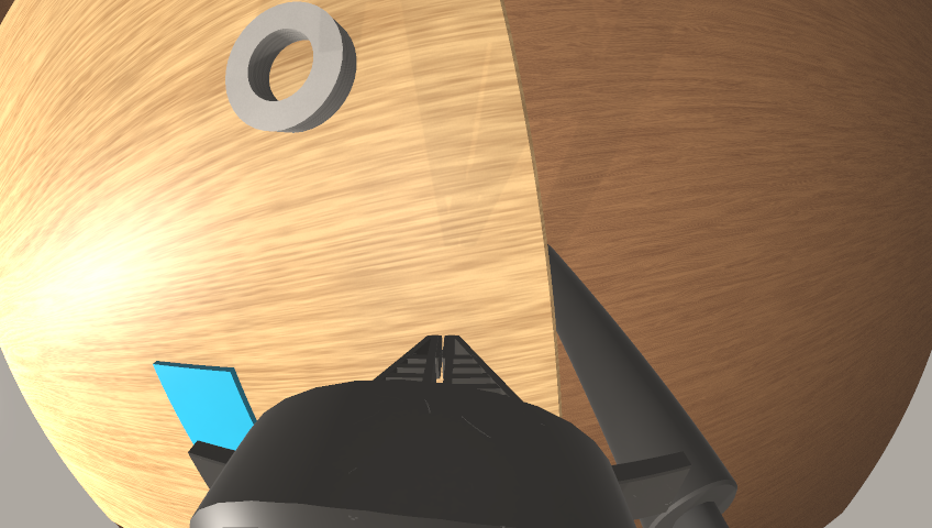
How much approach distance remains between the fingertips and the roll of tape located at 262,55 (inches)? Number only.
0.6

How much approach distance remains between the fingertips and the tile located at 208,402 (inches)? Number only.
0.9

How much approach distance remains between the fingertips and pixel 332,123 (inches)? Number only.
1.1

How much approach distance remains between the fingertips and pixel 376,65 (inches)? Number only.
1.1

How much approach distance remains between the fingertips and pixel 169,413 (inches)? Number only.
1.2

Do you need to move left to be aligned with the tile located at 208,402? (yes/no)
yes

